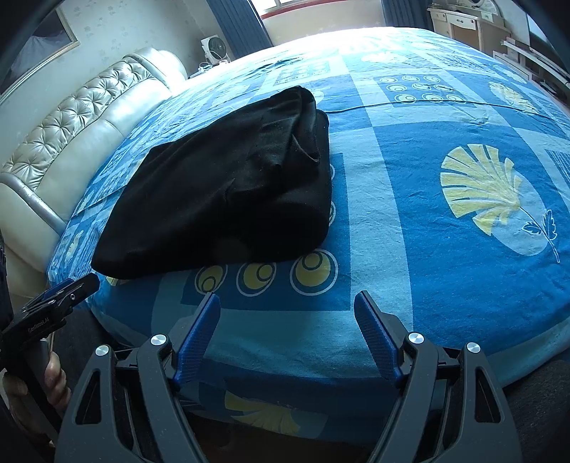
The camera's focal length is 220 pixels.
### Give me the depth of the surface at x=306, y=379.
12.0 centimeters.

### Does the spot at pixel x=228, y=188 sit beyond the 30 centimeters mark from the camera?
No.

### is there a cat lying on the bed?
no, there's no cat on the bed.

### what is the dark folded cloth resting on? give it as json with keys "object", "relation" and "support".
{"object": "dark folded cloth", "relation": "on", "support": "bed"}

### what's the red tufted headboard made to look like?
the tufted headboard isn't red, it's a pale cream or silvery color with a shiny, leather-like look.

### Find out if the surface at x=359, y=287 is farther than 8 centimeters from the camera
Yes.

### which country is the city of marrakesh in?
marrakesh is in morocco.

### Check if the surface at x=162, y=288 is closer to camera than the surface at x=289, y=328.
No.

